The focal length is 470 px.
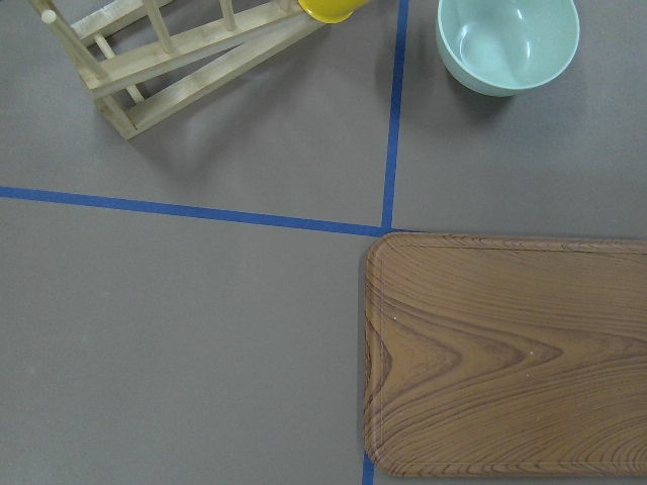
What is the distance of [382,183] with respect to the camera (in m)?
0.461

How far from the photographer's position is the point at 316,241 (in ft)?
1.469

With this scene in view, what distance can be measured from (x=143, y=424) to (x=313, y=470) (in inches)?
6.11

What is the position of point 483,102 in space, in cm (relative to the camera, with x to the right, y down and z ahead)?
(16.3, -14.6, 48.2)

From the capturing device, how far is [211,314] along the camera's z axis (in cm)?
43.1

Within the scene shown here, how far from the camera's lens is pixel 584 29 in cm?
50.3

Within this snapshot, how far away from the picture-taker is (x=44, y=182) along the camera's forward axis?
17.26 inches

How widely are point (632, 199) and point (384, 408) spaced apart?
32.7cm

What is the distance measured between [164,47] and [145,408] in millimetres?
305

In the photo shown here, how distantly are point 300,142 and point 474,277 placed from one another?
211 millimetres

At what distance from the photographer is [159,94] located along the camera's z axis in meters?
0.442

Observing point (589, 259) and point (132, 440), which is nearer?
point (132, 440)

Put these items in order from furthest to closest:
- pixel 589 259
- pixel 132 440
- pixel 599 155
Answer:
pixel 599 155
pixel 589 259
pixel 132 440

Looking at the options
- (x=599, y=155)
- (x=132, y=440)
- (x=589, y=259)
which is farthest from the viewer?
(x=599, y=155)

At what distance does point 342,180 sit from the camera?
1.505 ft

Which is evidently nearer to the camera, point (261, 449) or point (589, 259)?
point (261, 449)

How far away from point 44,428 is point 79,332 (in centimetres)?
8.5

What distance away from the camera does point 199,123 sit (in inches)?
18.00

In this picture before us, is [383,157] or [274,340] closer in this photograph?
[274,340]

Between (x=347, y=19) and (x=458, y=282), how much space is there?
0.951 feet

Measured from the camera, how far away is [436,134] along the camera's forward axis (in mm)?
473

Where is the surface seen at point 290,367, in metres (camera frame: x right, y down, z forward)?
(-0.030, 0.111, 0.428)

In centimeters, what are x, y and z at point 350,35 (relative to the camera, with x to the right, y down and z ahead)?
(2.7, -21.5, 48.3)
